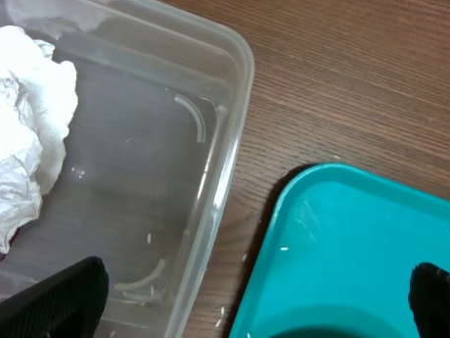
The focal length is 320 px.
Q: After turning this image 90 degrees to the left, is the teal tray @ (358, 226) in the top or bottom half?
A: Top
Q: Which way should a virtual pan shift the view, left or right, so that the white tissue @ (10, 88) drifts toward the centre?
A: Left
